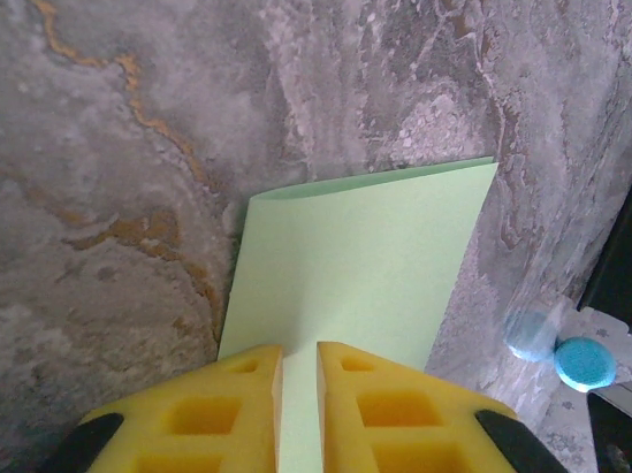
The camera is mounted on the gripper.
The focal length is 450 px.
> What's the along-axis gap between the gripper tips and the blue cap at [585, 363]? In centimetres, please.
21.1 centimetres
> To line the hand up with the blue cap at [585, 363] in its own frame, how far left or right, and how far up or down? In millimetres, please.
right by 243 millimetres, down by 214 millimetres
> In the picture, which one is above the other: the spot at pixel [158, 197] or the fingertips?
the spot at pixel [158, 197]
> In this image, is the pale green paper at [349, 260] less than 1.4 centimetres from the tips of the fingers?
no
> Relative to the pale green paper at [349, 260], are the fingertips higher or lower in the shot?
lower
